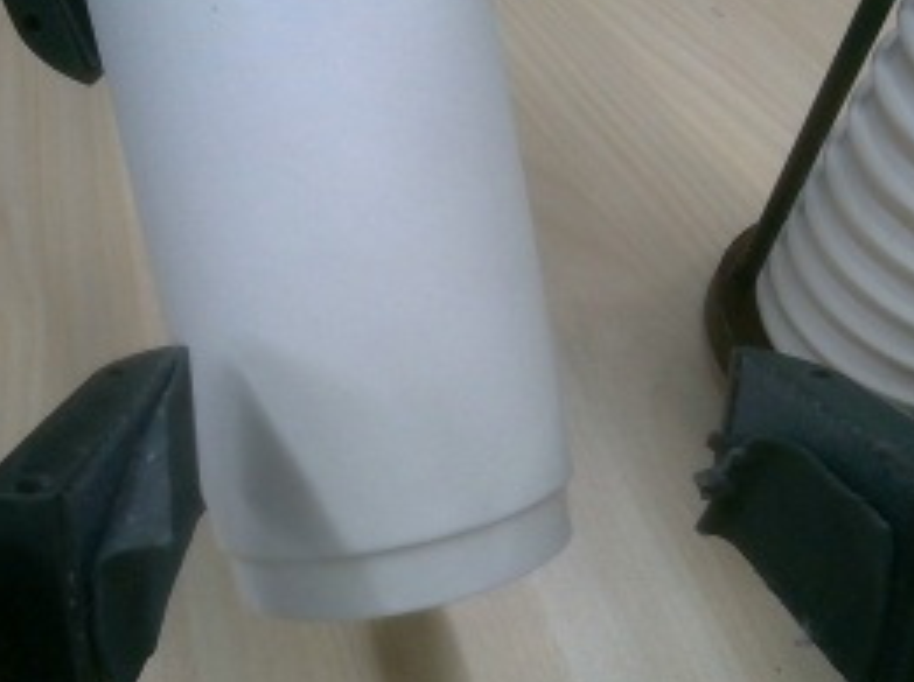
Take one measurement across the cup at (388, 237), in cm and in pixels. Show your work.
Actual size ≈ 5.5 cm
Edges: (159, 282), (527, 211)
Size in the image = √((527 − 159)² + (282 − 211)²) = 375 px
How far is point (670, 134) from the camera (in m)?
0.298
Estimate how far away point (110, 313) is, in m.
0.239
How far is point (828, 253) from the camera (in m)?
0.186
